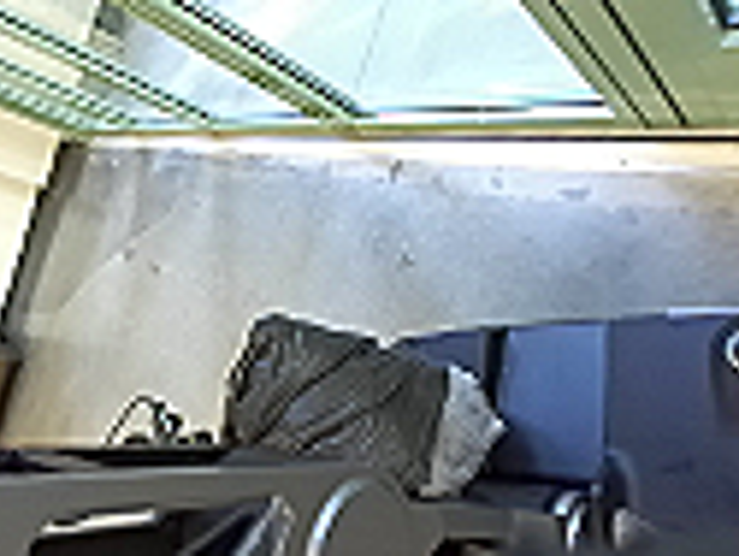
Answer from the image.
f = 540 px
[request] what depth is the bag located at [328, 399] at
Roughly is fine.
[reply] 0.7 meters, roughly.
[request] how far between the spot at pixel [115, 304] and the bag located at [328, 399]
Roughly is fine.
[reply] Estimated: 2.4 meters.
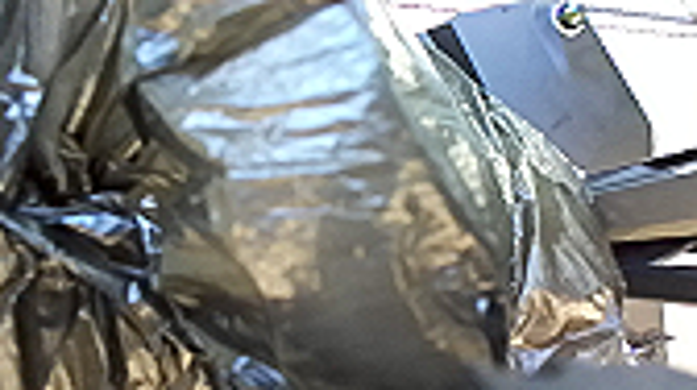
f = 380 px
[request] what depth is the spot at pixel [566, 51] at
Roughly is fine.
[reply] 0.5 meters, roughly.
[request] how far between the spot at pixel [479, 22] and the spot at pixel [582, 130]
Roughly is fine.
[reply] Estimated: 0.2 meters.
